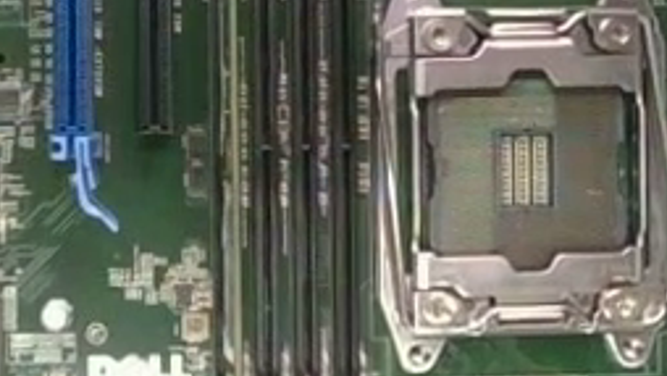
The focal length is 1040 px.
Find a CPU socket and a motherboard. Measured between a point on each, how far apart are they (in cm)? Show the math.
CPU socket: at (526, 172), depth ≈ 26.9 cm
Motherboard: at (287, 19), depth ≈ 27.0 cm
Difference across the image ≈ 7.4 cm
Depth difference = 27.0 − 26.9 = 0.1 cm
Distance = √(difference across the image² + depth difference²) = √(7.4² + 0.1²) = 7.4 cm
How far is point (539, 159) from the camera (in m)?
0.269
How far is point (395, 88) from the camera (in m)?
0.268
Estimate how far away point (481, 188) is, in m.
0.268
